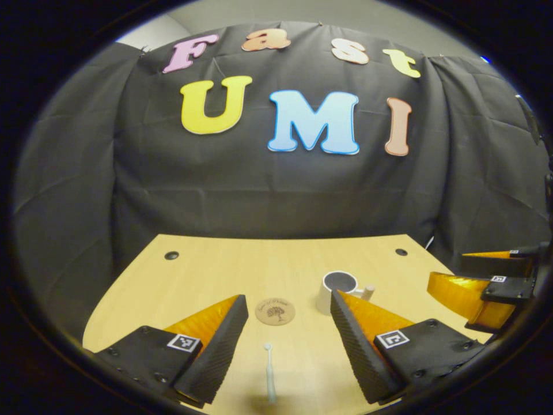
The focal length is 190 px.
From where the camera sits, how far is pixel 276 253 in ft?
2.186

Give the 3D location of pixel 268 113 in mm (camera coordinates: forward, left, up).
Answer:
(833, 50, 554)

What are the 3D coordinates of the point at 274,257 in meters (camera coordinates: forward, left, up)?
(0.642, 0.009, -0.208)

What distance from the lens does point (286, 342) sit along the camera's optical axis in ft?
0.995

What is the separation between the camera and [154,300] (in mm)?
370

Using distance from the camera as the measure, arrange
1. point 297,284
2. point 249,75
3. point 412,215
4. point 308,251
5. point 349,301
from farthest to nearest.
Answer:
1. point 412,215
2. point 249,75
3. point 308,251
4. point 297,284
5. point 349,301

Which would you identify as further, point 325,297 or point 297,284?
point 297,284

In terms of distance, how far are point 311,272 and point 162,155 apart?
1023 mm

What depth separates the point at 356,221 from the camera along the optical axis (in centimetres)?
95.4

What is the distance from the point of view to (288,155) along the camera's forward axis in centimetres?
88.4

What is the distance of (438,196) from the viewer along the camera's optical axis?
35.54 inches

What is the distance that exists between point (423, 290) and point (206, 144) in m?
1.190

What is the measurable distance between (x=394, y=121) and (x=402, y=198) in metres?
0.538

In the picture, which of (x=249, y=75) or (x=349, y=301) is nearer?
(x=349, y=301)

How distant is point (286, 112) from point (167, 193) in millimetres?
818

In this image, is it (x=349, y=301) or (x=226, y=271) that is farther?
(x=226, y=271)

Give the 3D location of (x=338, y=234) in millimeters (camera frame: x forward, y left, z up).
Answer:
(967, -344, -170)

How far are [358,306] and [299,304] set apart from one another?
0.379 meters

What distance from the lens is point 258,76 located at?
2.564 ft

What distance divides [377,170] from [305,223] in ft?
1.727

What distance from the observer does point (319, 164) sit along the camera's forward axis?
0.892 m

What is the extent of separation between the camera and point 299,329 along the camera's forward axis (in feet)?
1.116

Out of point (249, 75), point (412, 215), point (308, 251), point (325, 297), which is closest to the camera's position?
point (325, 297)
